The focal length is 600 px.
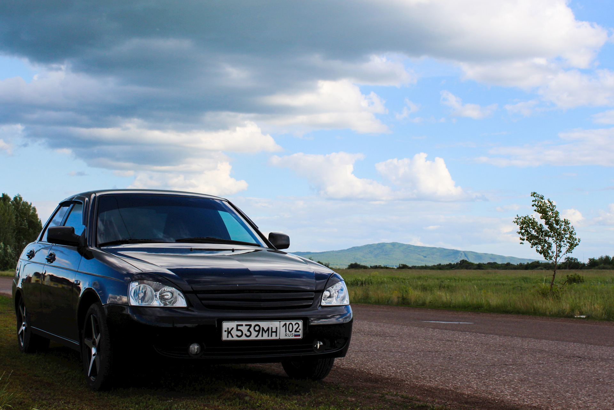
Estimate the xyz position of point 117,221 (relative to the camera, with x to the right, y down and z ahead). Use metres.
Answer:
(-1.81, 0.16, 5.70)

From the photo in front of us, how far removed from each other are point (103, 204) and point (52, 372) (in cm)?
163

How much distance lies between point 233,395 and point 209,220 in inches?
80.2

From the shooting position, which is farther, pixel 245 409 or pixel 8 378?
pixel 8 378

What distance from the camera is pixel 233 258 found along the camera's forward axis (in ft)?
16.3

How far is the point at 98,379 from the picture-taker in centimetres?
463

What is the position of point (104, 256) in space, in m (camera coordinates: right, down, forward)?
(-1.70, 0.43, 5.01)

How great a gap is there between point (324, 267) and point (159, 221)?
1.70 m

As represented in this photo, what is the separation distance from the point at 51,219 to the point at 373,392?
14.7ft

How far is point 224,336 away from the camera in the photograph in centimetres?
435

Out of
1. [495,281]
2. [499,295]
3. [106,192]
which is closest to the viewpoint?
[106,192]

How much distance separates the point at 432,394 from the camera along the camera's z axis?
5.09 metres

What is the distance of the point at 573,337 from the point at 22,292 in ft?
28.1

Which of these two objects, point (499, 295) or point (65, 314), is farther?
point (499, 295)

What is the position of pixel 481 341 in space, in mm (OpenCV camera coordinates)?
(2634, 2055, 9023)

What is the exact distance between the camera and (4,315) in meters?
11.4

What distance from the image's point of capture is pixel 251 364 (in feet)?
20.5

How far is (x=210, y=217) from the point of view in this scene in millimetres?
6230

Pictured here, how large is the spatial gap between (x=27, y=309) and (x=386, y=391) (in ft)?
13.7

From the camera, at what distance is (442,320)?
1362 cm

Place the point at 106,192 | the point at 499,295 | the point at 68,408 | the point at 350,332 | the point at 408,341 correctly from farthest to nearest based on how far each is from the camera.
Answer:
1. the point at 499,295
2. the point at 408,341
3. the point at 106,192
4. the point at 350,332
5. the point at 68,408

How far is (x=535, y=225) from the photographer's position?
23266 millimetres

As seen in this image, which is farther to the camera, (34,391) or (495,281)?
(495,281)
